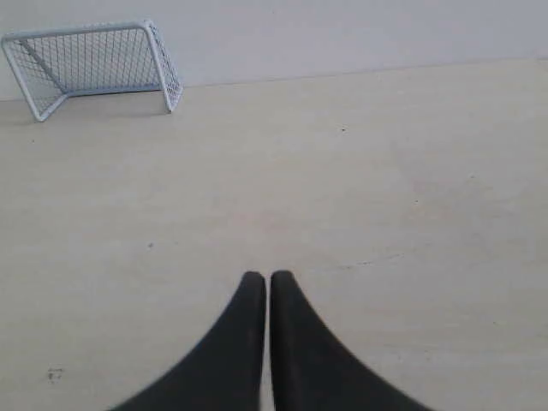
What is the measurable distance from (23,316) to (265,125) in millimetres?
334

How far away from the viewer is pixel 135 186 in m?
0.463

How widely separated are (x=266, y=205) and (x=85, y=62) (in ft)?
1.311

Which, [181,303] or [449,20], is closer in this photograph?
[181,303]

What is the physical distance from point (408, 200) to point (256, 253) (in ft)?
0.506

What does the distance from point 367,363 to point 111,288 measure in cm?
21.1

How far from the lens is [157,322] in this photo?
320mm

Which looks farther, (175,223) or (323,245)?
(175,223)

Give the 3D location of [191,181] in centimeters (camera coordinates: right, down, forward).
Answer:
(-8.8, -0.6, 45.9)

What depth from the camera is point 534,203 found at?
0.384m

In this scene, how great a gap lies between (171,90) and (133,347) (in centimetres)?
39.9

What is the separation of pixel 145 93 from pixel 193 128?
15.5cm

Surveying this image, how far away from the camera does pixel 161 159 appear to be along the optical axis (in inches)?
19.74

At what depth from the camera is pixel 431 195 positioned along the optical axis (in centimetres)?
40.4

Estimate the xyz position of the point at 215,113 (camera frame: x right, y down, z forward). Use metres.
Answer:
(-0.079, -0.103, 0.584)

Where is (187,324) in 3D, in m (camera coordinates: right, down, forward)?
(-0.063, 0.102, 0.315)

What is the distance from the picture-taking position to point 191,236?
0.391 metres

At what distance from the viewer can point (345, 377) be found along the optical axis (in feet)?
0.222

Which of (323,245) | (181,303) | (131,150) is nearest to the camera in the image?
(181,303)

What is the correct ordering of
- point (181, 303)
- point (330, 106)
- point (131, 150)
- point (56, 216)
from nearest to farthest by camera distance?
point (181, 303) → point (56, 216) → point (131, 150) → point (330, 106)

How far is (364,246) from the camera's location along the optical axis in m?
0.361

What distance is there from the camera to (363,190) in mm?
421

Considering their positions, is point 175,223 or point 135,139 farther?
point 135,139
